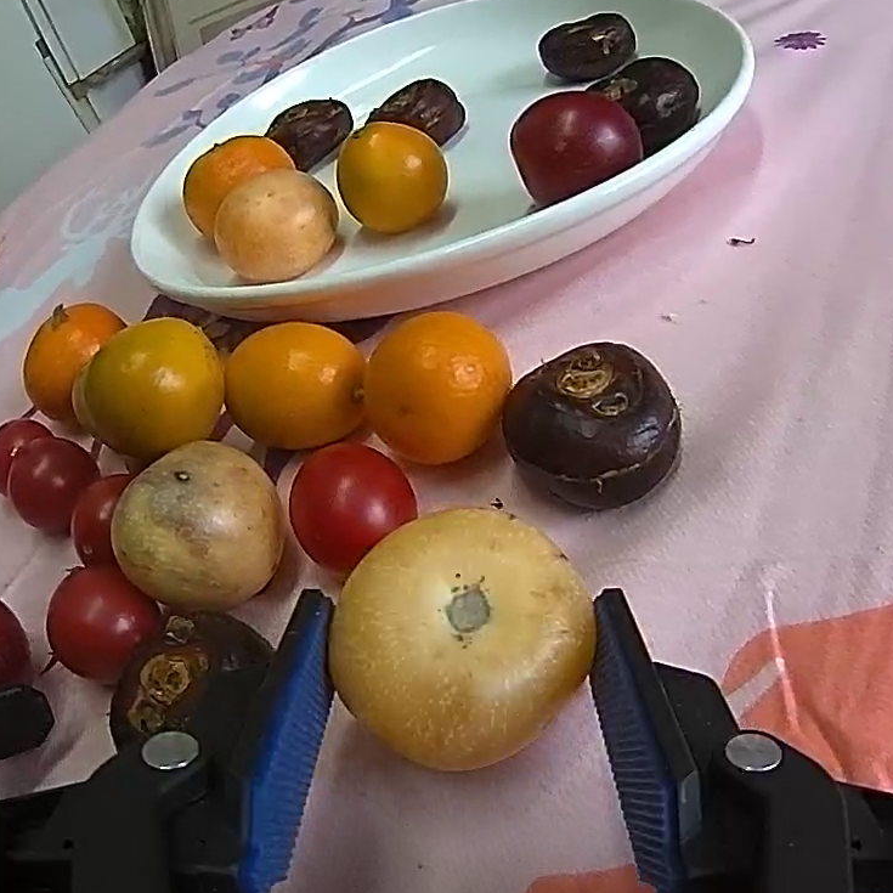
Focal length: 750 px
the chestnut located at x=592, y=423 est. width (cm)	4
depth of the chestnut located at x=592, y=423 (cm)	15
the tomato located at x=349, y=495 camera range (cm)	16
